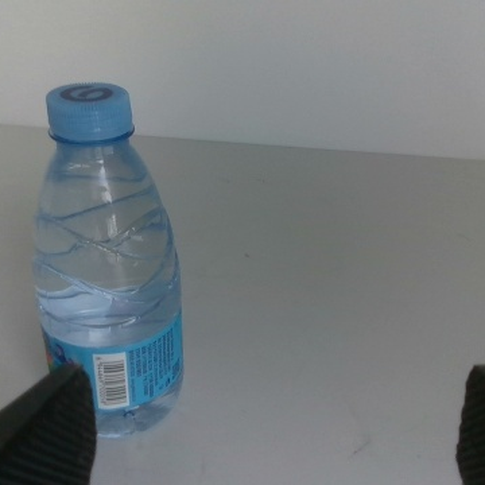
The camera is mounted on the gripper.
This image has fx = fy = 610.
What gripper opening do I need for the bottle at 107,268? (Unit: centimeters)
5.9 centimetres.
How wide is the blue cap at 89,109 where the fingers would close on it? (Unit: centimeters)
2.9 centimetres.
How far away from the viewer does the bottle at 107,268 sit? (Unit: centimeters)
24.6 centimetres.
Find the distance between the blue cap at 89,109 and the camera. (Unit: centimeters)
21.7 centimetres.
